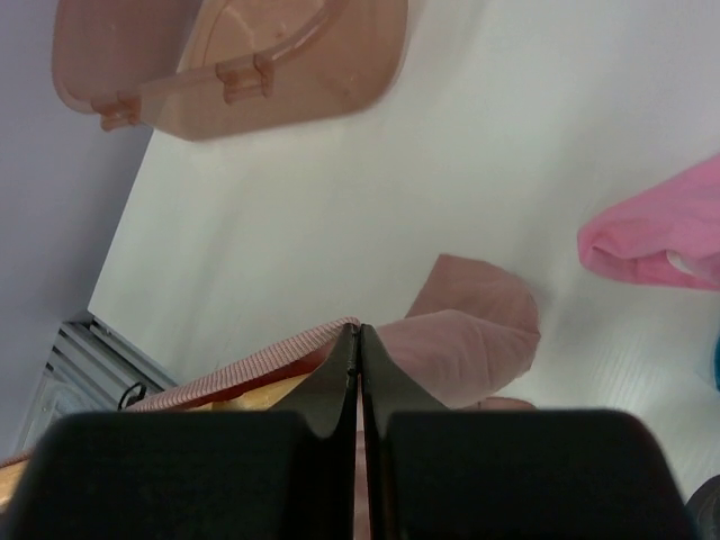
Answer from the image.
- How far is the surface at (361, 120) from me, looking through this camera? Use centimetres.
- Looks like 49.8 centimetres.
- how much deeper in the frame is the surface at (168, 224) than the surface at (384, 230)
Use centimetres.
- The surface at (168, 224) is 15.0 centimetres farther back.
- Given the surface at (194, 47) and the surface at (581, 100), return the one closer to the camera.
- Looks like the surface at (581, 100).
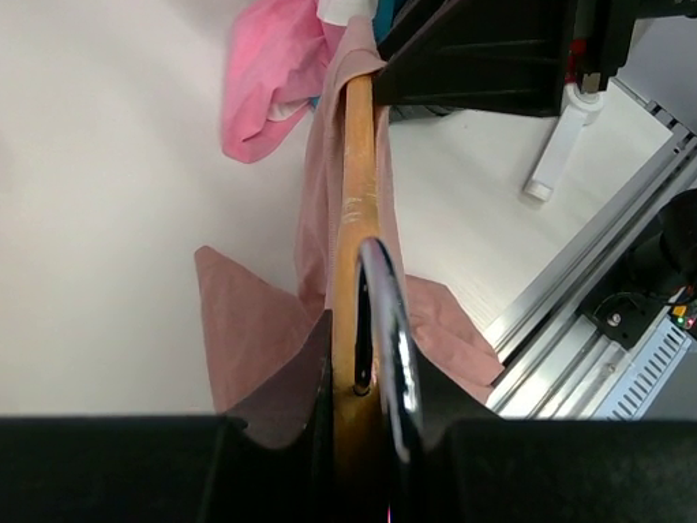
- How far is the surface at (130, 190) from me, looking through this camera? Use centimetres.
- Looks like 55.1 centimetres.
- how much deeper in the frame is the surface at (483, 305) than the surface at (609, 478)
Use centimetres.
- The surface at (483, 305) is 52.6 centimetres farther back.
